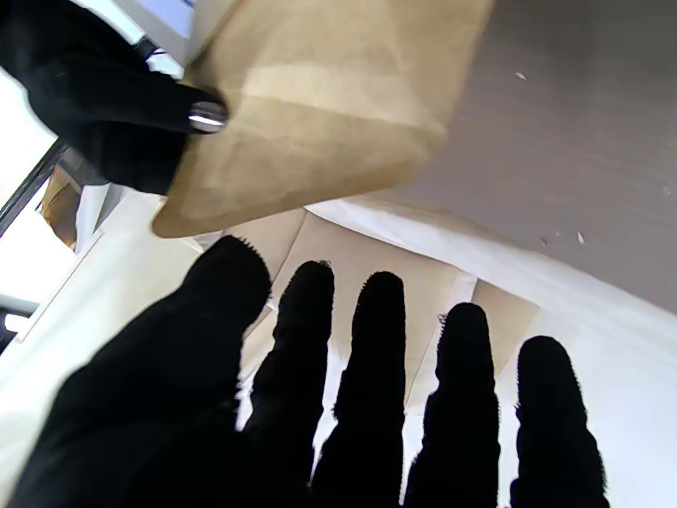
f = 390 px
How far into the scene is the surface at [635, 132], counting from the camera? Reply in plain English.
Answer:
Around 0.227 m.
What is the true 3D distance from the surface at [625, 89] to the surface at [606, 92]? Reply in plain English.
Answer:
About 0.011 m apart.
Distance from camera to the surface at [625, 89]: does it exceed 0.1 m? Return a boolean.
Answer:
true
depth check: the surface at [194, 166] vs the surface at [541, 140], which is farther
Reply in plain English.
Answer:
The surface at [541, 140], I'd say.
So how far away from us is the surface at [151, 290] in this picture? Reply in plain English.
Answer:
1.010 m.
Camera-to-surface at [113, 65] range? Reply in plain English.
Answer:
Somewhere near 0.194 m.
